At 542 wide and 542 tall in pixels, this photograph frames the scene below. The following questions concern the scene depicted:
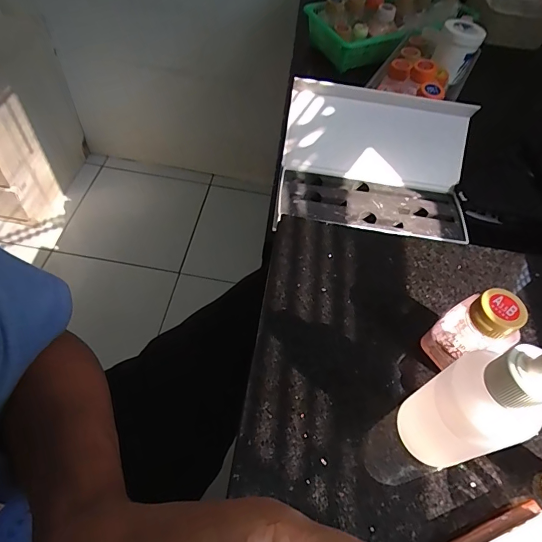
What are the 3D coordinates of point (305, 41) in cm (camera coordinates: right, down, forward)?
(5.7, -38.3, 66.3)

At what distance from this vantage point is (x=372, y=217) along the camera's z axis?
0.44m

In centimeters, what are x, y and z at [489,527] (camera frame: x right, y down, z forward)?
(12.6, 14.8, 23.0)

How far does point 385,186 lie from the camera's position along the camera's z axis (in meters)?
0.48

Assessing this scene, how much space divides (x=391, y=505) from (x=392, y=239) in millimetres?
212

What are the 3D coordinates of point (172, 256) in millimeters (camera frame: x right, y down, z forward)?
(-397, -60, 1602)

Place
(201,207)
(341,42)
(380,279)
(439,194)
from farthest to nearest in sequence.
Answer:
(201,207) → (341,42) → (439,194) → (380,279)

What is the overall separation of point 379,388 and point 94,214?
1.41m

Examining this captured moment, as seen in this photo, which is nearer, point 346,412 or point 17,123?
point 346,412

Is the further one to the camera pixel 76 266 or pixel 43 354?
pixel 76 266

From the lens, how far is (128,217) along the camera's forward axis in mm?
1503

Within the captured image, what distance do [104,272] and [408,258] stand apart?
1137 mm

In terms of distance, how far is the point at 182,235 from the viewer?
5.112 ft

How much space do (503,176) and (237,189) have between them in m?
1.10

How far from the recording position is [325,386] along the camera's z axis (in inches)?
11.17

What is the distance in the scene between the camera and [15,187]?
1.16 m

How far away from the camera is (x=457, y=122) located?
46.7 cm

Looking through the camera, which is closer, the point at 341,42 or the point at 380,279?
the point at 380,279

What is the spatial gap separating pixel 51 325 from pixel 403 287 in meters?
0.28

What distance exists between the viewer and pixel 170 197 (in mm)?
1483

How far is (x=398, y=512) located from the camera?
24.3 centimetres

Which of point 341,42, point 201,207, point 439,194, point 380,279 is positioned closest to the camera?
point 380,279

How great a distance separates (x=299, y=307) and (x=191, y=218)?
4.113ft
